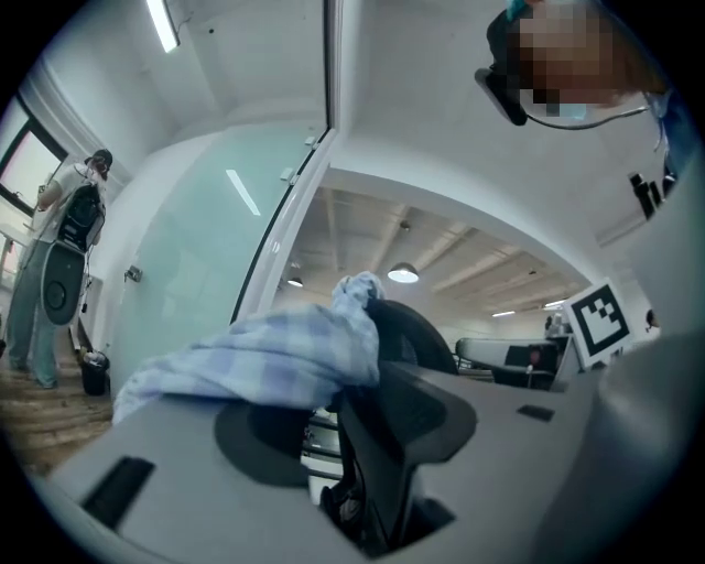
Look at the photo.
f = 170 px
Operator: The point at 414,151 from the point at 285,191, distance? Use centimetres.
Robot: Approx. 122.7 cm.
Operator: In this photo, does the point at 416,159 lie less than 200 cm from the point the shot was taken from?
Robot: Yes.
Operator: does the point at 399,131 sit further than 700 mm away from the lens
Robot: Yes.
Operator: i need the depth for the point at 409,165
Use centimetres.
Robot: Approx. 110.8 cm.
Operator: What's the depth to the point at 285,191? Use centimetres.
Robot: Approx. 69.5 cm.
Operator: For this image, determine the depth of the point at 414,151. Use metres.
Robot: Approx. 1.186 m.
